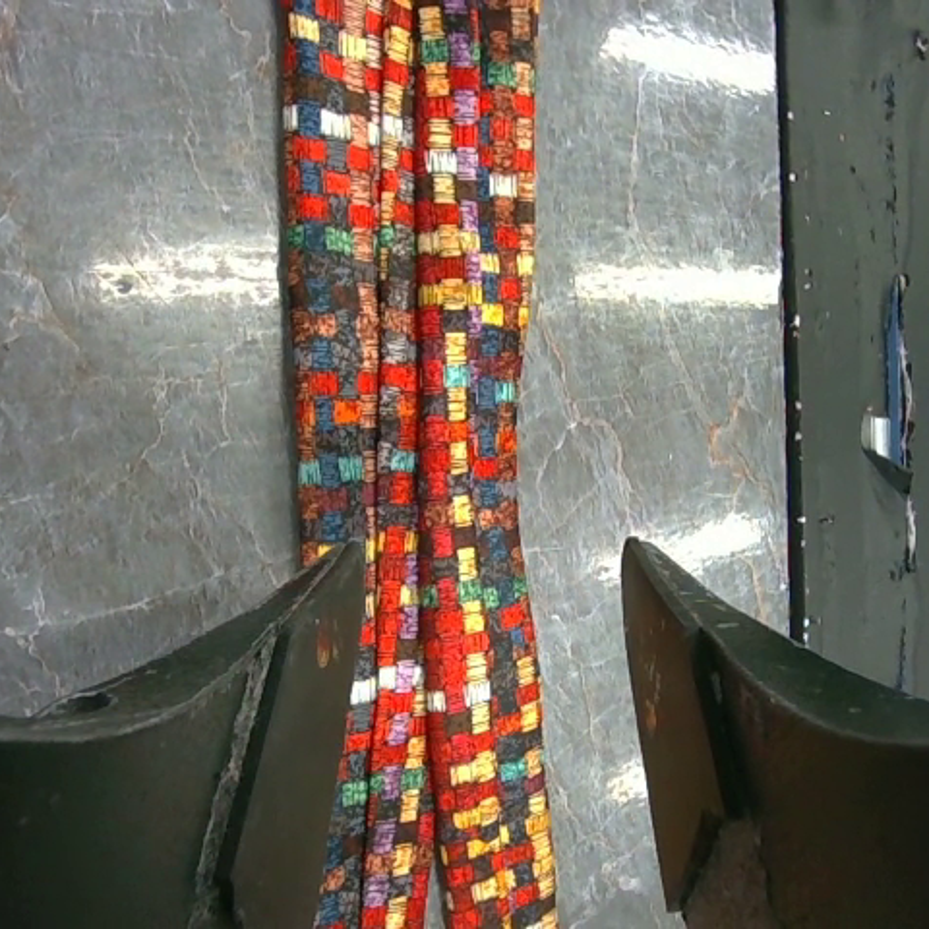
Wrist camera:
In this image, the fabric at (409, 165) sits on the gripper's left.
